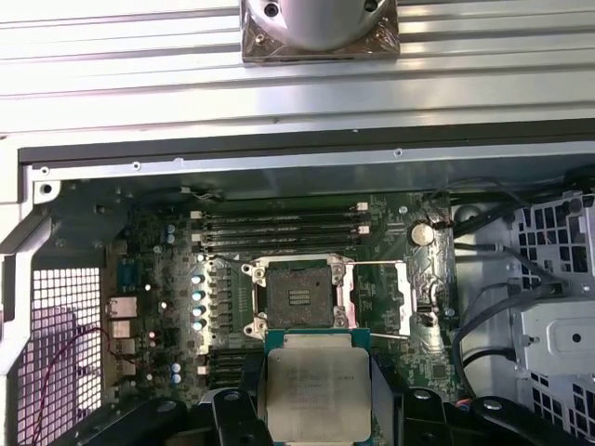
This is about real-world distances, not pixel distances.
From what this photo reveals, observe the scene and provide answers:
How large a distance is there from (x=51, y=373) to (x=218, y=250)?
153mm

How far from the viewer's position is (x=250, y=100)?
0.372m

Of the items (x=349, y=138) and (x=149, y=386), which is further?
(x=149, y=386)

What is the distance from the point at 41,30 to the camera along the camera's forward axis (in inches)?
14.54

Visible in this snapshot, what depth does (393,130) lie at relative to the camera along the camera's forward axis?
19.2cm

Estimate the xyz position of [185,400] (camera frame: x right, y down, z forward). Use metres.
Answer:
(-0.098, 0.156, 0.328)

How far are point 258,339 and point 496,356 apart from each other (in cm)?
22.1

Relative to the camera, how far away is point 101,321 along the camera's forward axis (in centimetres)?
30.0

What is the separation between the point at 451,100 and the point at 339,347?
0.304 m

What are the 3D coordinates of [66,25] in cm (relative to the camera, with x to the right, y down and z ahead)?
(-23.2, -20.5, 37.0)

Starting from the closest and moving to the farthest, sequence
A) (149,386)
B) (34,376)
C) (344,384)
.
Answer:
(344,384) → (34,376) → (149,386)

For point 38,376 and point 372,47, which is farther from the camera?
point 372,47

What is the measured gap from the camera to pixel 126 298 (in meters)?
0.308

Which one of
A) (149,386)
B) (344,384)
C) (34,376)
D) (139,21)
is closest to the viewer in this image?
(344,384)

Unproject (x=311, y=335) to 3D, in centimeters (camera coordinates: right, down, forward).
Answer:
(0.7, 4.8, 16.3)

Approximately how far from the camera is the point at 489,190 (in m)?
0.348

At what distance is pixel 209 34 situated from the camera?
0.379 meters

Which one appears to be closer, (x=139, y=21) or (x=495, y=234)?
(x=495, y=234)

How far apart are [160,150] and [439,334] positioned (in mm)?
277

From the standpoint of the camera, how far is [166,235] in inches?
13.36

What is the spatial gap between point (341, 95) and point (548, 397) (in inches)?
12.94

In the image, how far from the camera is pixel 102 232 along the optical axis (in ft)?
0.894

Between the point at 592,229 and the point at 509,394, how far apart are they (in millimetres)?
174
